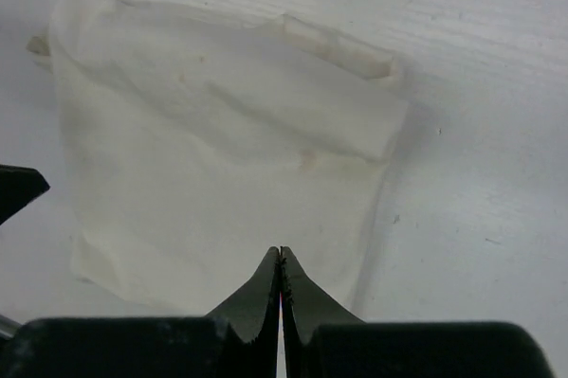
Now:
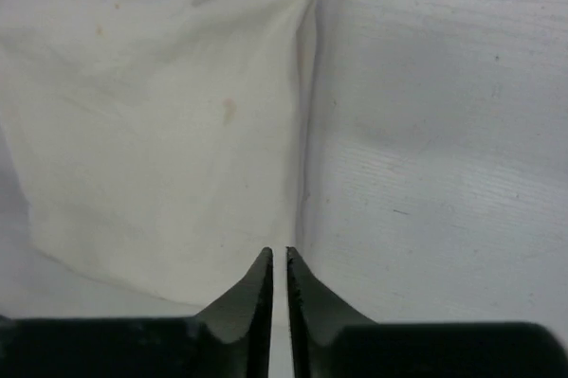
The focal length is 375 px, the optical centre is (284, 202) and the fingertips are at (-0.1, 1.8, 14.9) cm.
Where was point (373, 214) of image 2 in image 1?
[463, 242]
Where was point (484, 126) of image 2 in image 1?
out of view
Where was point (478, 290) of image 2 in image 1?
[562, 321]
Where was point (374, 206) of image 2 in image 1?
[465, 233]
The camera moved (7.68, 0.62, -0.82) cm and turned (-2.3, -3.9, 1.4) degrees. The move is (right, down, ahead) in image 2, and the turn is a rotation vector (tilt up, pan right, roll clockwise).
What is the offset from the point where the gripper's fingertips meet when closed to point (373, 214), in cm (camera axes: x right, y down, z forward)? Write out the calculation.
In image 1: (463, 242)
Lens distortion: small
Without the rotation = (463, 242) rotated by (2.3, 3.9, -1.4) degrees = (496, 223)
Parallax in x = 496 - 373 = 123 px
Pixels from centre = 496 - 284 = 212 px
Depth = (focal length · move right - pixels from centre · move ahead) / parallax = (375 · 7.68 - 212 · (-0.82)) / 123 = (2880 - (-173.84)) / 123 = 3053.84 / 123 = 24.8 cm
Right of the camera = (x - centre x) · depth / focal length = (373 - 284) · 24.8 / 375 = 5.9 cm
Down from the camera = (y - centre y) · depth / focal length = (214 - 202) · 24.8 / 375 = 0.8 cm
From the fingertips = (right, down, depth) - fingertips = (5.9, 0.8, 24.8) - (-0.1, 1.8, 14.9) = (6.0, -1.0, 9.9) cm
Between the fingers? no
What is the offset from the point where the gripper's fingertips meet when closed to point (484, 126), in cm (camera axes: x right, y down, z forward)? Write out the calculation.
In image 1: out of view, so can't triangulate
Depth ≈ 20.3 cm
Right of the camera = (x - centre x) · depth / focal length = (484 - 284) · 20.3 / 375 = 10.8 cm
Down from the camera = (y - centre y) · depth / focal length = (126 - 202) · 20.3 / 375 = -4.1 cm
From the fingertips = (right, down, depth) - fingertips = (10.8, -4.1, 20.3) - (-0.1, 1.8, 14.9) = (10.9, -5.9, 5.4) cm
Between the fingers? no
